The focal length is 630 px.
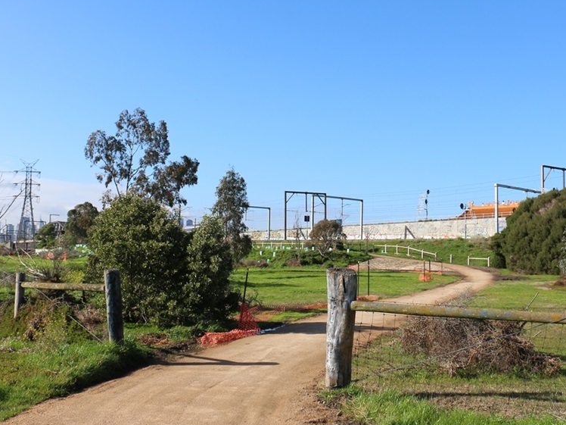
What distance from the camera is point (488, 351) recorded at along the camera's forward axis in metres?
8.60

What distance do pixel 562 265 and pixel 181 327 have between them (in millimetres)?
29499

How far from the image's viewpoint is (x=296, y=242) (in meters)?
48.1

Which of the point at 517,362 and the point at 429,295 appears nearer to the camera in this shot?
the point at 517,362

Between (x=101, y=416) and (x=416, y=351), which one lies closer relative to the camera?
(x=101, y=416)

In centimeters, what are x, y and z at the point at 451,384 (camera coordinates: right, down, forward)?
(212, 216, 792)

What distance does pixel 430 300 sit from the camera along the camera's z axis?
18.6 m

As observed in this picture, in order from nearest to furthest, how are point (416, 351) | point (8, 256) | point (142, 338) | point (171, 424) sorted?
point (171, 424) < point (416, 351) < point (142, 338) < point (8, 256)

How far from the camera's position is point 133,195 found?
1522cm

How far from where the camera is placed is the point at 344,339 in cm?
737

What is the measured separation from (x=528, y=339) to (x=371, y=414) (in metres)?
3.76

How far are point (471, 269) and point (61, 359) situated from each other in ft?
113

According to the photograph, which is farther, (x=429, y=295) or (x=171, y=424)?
(x=429, y=295)

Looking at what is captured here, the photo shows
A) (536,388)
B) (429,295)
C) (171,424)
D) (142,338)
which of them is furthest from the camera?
(429,295)

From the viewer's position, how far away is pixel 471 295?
12280mm

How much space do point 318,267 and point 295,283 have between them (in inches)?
507

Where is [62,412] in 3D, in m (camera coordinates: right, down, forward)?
(-2.35, 2.13, 6.75)

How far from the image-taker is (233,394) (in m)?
7.43

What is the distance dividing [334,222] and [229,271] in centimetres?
3103

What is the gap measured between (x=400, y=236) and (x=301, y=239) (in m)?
12.4

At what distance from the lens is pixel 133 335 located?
11.7 meters

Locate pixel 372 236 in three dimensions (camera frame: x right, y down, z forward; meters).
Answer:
(9.65, 2.62, 68.03)

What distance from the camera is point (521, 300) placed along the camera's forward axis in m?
19.8
